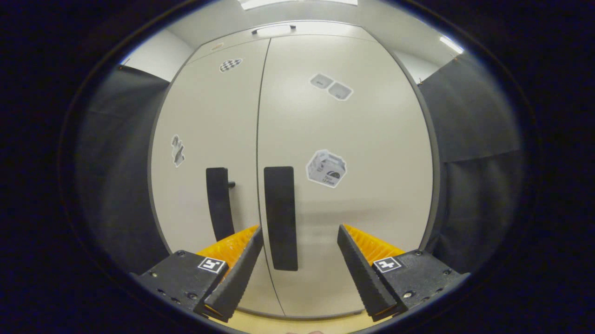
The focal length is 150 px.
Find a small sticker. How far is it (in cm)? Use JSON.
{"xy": [325, 167], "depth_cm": 16.8}
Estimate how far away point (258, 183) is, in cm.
17.6
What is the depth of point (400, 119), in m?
0.159
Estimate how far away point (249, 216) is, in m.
0.177
